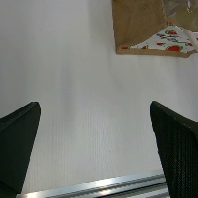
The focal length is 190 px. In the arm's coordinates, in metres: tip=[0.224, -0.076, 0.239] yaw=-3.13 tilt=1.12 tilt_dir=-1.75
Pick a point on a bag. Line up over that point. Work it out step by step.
Bag: at (140, 11)
Spot straight below the gripper: (50, 116)
Offset right in the picture ≈ 0.140 m
Offset up in the picture ≈ 0.188 m
Picture right, in the arm's axes = (cos(yaw), sin(yaw)) = (cos(-3.13), sin(-3.13)) = (-1.000, -0.012)
Picture up, in the arm's axes = (-sin(yaw), cos(yaw)) = (0.012, -1.000)
Move = offset right × picture right + offset up × picture up = 0.140 × (-1.000, -0.012) + 0.188 × (0.012, -1.000) = (-0.138, -0.190) m
Goal = tip + move = (0.224, -0.076) + (-0.138, -0.190) = (0.086, -0.266) m
Distance to move = √((-0.138)² + (-0.190)²) = 0.235 m
Lined up to begin with (within 0.02 m)? 0.235 ≥ 0.02, so no
